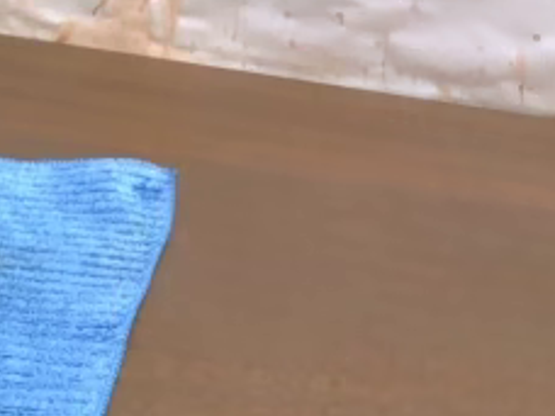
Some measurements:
How far does the camera sit from the spot at (310,88)? Answer in centimeters.
61.0 centimeters

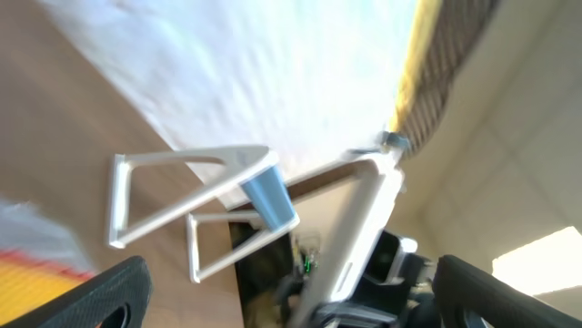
How far does the camera sit from the spot at (95,169)? Answer in centimeters.
45.0 centimeters

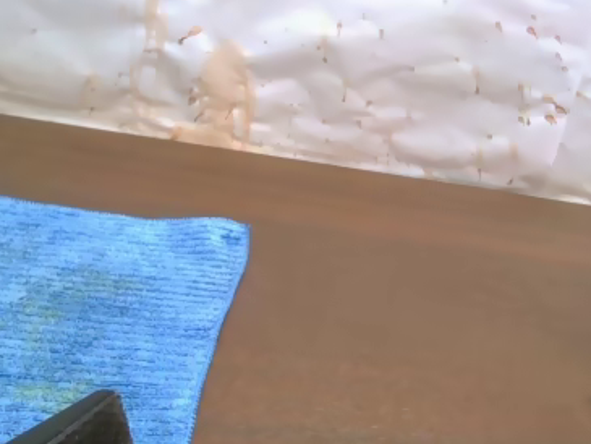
How far does the camera sit from the spot at (387,188)? Answer in centimeters.
58.5 centimeters

